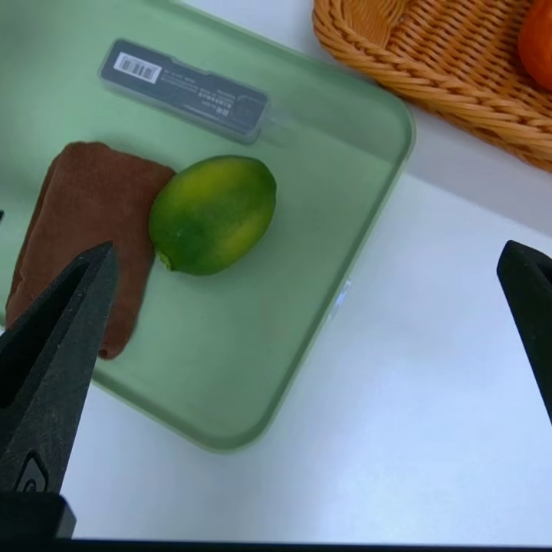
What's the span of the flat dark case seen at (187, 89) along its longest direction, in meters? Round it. 0.12 m.
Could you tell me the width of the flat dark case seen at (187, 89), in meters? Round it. 0.03 m.
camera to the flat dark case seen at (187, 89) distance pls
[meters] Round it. 0.35 m.
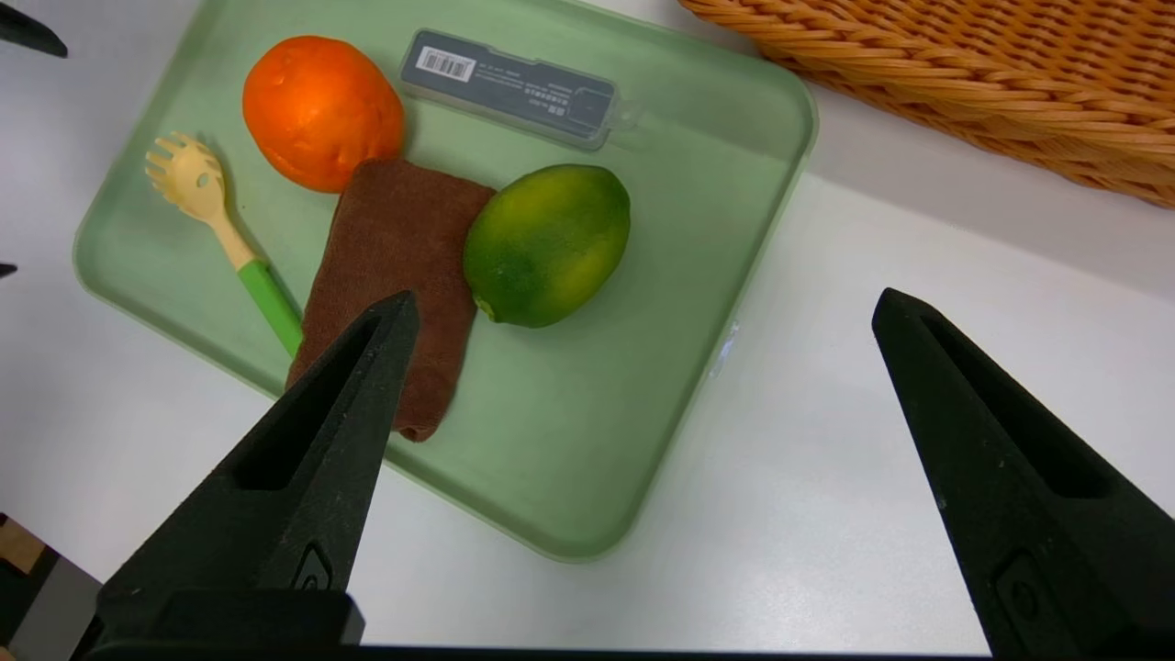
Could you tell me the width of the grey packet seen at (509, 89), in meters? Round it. 0.04 m.
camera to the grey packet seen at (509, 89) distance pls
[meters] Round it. 0.32 m.
